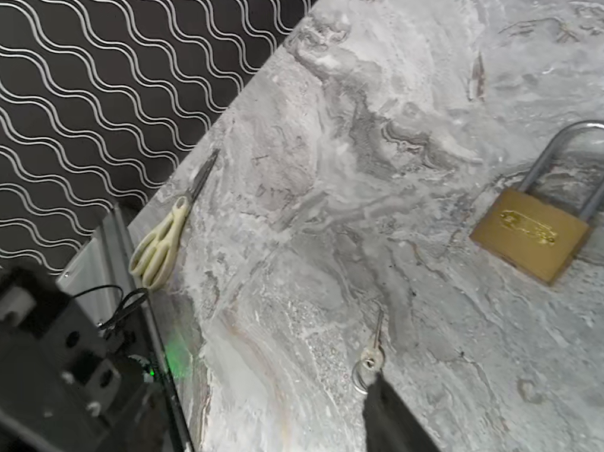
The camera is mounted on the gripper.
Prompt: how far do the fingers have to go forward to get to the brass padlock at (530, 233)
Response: 6 in

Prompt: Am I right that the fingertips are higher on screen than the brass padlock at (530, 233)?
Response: no

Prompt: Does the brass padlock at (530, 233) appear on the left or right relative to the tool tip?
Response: right

